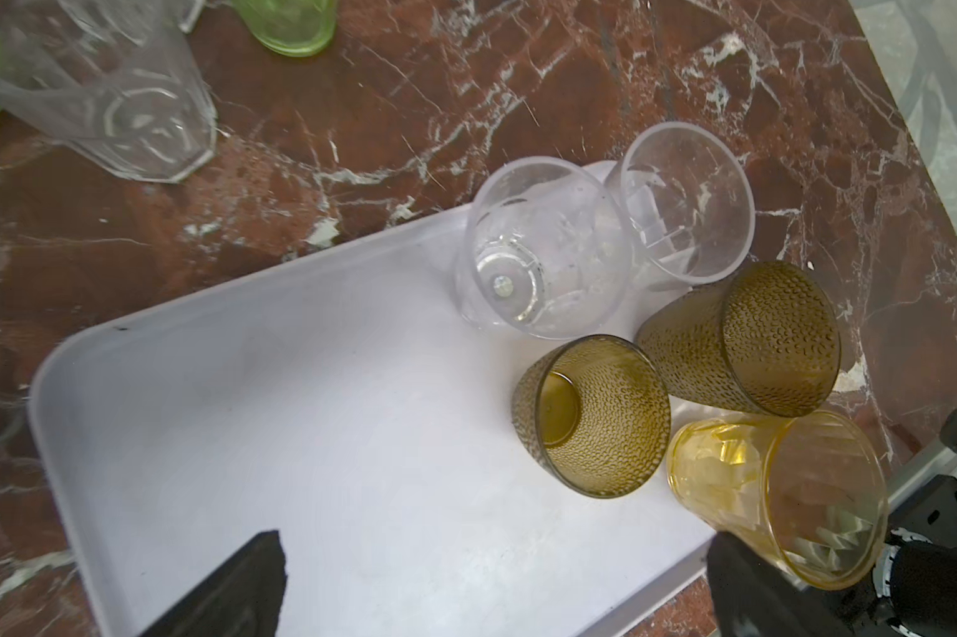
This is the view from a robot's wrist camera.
Query: Suppose the picture is reflected across a vertical line. Would the marble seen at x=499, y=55 then sit to the left or right of the amber tumbler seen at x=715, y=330?
Result: Right.
Query: Were the marble and the amber tumbler swapped, would the camera then see the amber tumbler to the right or left of the marble?
Result: Left.
Query: Rotate this image 180 degrees: would the marble then appear lower than the amber tumbler?
Result: Yes.
Query: After exchanging the positions of the amber tumbler and the marble, would the camera see the marble as the nearer of the two?
Result: Yes.
